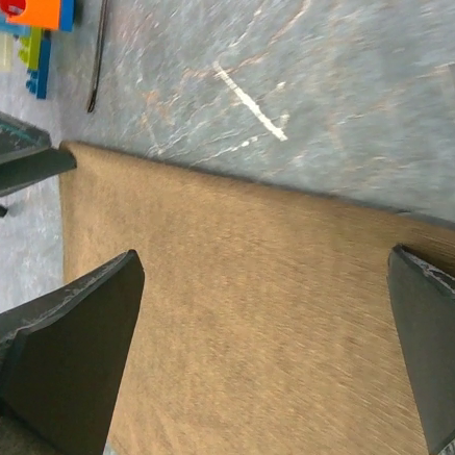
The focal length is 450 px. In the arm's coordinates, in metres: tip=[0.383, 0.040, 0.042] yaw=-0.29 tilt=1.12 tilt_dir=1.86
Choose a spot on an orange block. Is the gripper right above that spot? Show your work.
Orange block: pixel (40, 16)
Spot straight below the gripper: (339, 251)
Error right in the image: about -0.290 m
Error up in the image: about 0.168 m
Image right, in the arm's axes = (cos(yaw), sin(yaw)) = (cos(-0.29), sin(-0.29)) = (0.958, -0.286)
Image up, in the arm's axes = (-sin(yaw), cos(yaw)) = (0.286, 0.958)
Move = error right * image right + error up * image up = -0.290 * (0.958, -0.286) + 0.168 * (0.286, 0.958) = (-0.230, 0.244) m
Target = tip + move = (0.383, 0.040) + (-0.230, 0.244) = (0.153, 0.284) m
Length of the move = sqrt((-0.230)^2 + 0.244^2) = 0.335 m
Lined up (within 0.02 m)? 0.335 >= 0.02, so no
